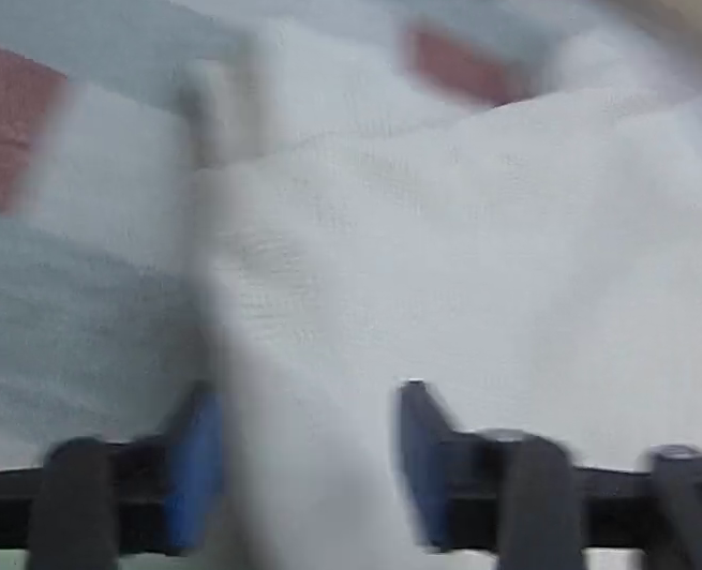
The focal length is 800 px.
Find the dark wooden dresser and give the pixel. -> Not in frame
